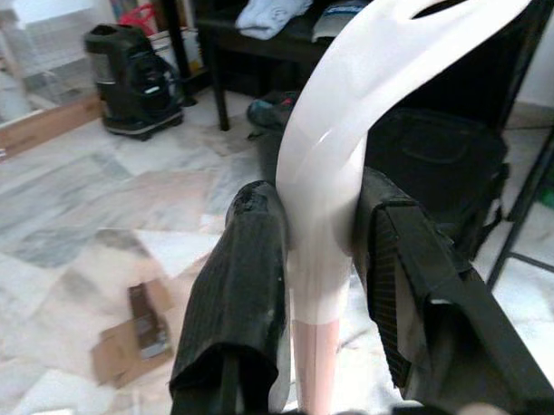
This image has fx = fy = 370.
depth separation the surface at (85, 371) to the surface at (88, 219) (centimetres): 32.4
farther from camera (the surface at (45, 273) vs the surface at (466, 175)): surface at (45, 273)
the surface at (122, 226) range from camera (centimetres): 108.0
depth separation the surface at (331, 161) to the surface at (0, 357) (centimetres): 75.2
the surface at (88, 219)–the surface at (85, 371) distance (centimetres): 47.9
